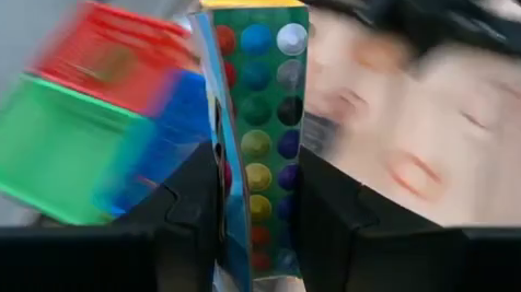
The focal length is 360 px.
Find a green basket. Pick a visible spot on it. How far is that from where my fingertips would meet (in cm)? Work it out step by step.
Where the fingertips would meet: pixel (252, 160), depth ≈ 11.0 cm
Green basket: pixel (39, 154), depth ≈ 39.2 cm
Forward = object depth − fingertip depth = 39.2 − 11.0 = 28.2 cm
Right of the fingertips ≈ -21.0 cm
Down from the fingertips ≈ 4.4 cm
Total distance = √(forward² + right² + down²) = √(28.2² + (-21.0)² + 4.4²) = 35.4 cm
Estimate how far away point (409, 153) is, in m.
0.503
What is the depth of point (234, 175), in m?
0.078
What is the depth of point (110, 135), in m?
0.403
